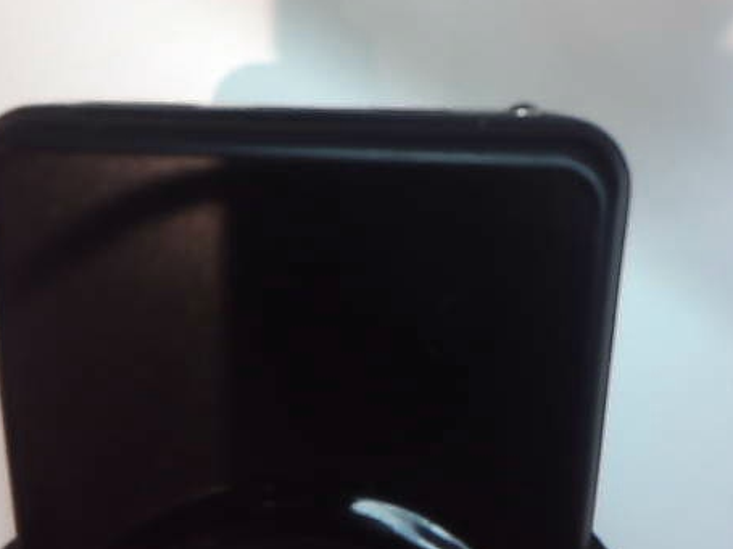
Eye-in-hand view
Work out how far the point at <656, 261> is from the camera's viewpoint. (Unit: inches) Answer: 5.4 inches.
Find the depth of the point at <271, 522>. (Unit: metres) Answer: 0.083 metres.
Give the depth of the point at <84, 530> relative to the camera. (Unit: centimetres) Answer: 8.6 centimetres.
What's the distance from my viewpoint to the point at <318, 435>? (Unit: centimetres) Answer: 8.2 centimetres.
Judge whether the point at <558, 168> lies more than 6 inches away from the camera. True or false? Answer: False.
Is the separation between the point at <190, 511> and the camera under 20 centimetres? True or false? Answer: True.
